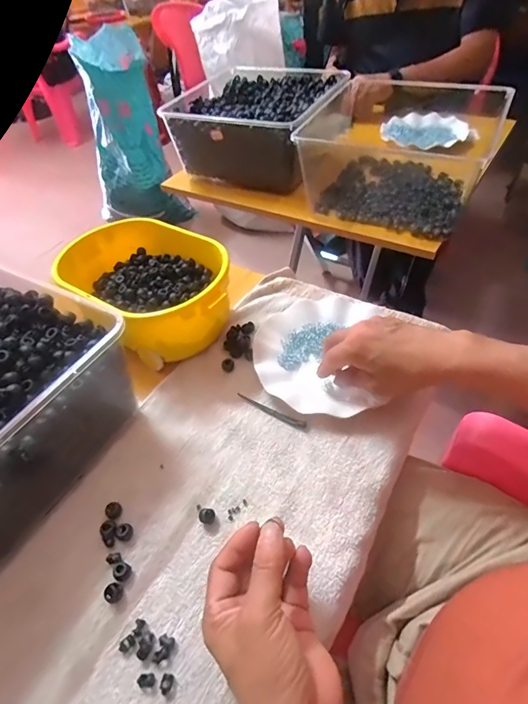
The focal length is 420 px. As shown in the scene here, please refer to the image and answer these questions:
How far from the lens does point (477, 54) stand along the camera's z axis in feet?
3.62

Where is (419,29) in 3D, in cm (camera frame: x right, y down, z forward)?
(41.4, -85.8, 110.5)

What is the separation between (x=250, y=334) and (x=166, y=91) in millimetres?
2388

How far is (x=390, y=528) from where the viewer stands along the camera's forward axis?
476mm

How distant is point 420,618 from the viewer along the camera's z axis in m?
0.38

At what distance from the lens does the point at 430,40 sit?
1.12m

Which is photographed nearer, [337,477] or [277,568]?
[277,568]

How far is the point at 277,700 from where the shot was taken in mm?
242

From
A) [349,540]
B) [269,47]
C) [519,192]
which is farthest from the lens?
[519,192]

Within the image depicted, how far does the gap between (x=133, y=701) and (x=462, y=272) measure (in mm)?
1367

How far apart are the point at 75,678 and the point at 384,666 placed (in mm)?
256

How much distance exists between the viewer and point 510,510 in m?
0.43

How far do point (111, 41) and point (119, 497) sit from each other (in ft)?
5.52

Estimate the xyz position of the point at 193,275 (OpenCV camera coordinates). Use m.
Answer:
(-0.095, -0.103, 0.557)

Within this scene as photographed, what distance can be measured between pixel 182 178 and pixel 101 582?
0.78m

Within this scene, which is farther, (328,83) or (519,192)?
(519,192)

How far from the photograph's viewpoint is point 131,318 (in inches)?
17.83

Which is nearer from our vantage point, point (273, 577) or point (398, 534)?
point (273, 577)

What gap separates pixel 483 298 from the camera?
133.7cm

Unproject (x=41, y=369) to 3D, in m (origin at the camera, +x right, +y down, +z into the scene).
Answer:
(-0.210, 0.017, 0.392)

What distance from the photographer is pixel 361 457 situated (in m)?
0.43

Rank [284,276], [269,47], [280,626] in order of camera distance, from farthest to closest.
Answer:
[269,47] → [284,276] → [280,626]

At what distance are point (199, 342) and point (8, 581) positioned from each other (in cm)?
30.0
